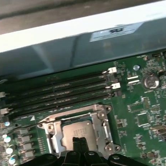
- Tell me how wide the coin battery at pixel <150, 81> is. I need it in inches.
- 0.9 inches
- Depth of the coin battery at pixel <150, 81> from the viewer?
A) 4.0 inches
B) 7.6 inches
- B
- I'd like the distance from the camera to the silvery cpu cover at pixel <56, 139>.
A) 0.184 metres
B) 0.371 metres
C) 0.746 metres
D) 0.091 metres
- A
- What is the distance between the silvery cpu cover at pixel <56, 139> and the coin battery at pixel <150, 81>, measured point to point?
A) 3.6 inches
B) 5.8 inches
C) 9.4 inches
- B
